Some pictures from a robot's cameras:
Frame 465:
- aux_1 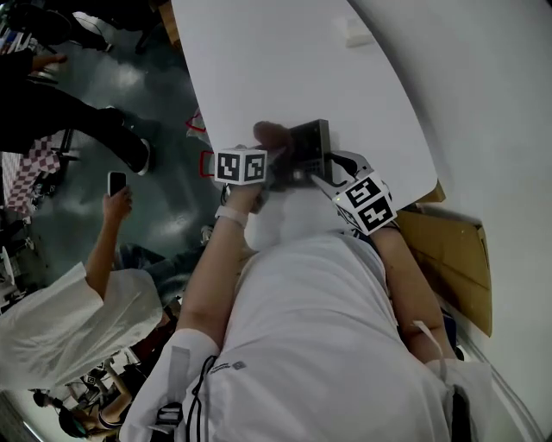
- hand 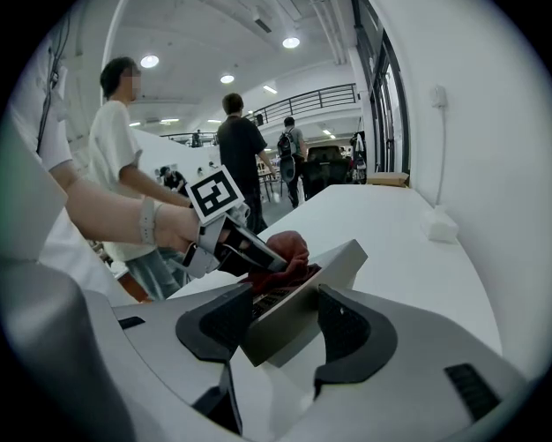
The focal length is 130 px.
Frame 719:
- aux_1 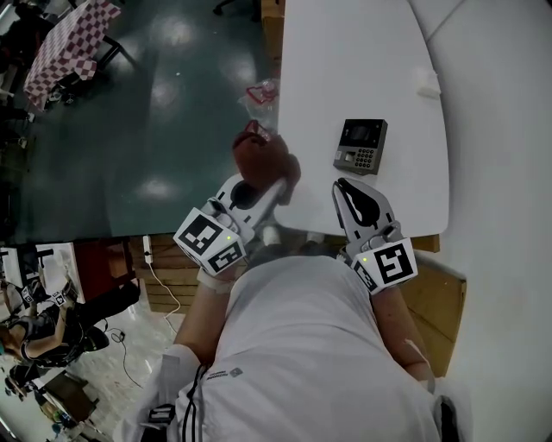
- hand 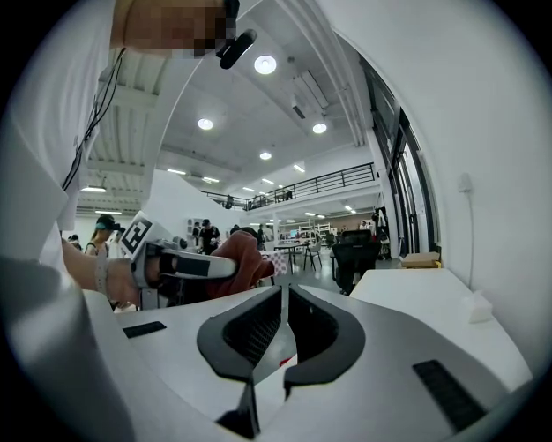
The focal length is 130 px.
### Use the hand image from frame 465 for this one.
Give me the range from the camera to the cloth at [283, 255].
~21.6 centimetres

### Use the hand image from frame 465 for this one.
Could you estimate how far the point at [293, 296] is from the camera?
~10.0 centimetres

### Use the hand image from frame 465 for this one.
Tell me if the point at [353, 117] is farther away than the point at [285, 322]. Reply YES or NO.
YES

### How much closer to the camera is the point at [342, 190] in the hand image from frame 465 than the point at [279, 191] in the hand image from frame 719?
622.7 centimetres

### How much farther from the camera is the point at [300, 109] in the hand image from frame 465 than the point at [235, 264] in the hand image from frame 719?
405.0 centimetres

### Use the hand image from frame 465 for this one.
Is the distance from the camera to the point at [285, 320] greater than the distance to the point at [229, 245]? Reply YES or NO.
NO

